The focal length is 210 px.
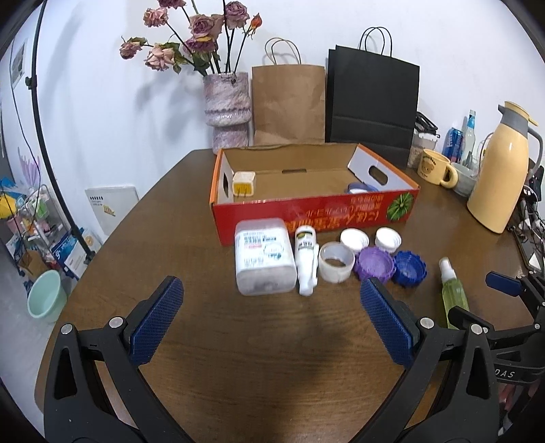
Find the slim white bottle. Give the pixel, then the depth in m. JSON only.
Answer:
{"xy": [306, 257], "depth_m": 0.231}

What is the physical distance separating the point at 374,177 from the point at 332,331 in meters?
0.330

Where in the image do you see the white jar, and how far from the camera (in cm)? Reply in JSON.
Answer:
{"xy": [264, 261], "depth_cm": 20.9}

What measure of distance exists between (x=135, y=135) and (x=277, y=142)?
1.798ft

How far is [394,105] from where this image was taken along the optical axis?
43.3 centimetres

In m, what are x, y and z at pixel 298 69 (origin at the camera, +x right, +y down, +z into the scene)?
(0.072, -0.392, 0.457)

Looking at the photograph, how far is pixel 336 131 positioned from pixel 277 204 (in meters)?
0.362

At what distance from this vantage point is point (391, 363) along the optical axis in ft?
0.472

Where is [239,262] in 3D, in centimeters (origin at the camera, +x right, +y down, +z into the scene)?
(-3.2, 4.8, 21.1)

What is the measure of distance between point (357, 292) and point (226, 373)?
0.547 ft

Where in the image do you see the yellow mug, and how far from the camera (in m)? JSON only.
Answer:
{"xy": [434, 167], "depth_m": 0.438}

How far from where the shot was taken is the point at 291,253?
0.224m

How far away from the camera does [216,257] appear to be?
266mm

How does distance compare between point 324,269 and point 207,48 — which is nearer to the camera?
point 324,269

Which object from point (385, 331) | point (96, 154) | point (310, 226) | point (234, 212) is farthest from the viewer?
point (96, 154)

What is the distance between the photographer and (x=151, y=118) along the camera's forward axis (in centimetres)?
59.9

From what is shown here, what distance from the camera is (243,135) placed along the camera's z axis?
0.556m

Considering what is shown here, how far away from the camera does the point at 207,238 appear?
29.7 cm

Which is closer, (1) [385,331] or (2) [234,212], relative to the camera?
(1) [385,331]

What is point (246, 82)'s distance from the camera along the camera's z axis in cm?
46.8
